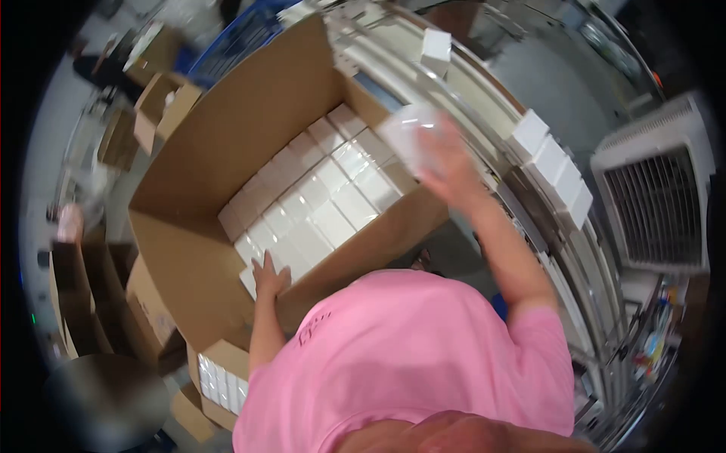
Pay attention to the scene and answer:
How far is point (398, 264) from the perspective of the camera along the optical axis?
1251 millimetres

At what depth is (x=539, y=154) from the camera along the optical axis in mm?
395

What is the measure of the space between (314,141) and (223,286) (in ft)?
1.717

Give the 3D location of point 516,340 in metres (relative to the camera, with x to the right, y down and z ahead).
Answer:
(0.171, 0.135, 0.213)

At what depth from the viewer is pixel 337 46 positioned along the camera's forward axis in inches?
20.82

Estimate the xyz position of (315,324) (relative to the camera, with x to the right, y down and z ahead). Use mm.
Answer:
(-72, 122, 267)

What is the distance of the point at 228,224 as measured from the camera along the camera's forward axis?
2.217ft

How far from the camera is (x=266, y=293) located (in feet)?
1.446

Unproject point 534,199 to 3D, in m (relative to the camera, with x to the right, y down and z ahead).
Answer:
(0.414, -0.069, 0.486)

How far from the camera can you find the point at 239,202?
26.58 inches

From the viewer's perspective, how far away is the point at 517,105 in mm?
474

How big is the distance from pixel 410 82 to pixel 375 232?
39.4cm

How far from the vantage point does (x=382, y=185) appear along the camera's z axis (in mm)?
584

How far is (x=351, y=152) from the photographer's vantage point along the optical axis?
67.1 cm

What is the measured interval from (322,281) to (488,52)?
7.135ft

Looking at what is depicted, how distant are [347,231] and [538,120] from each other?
22.30 inches
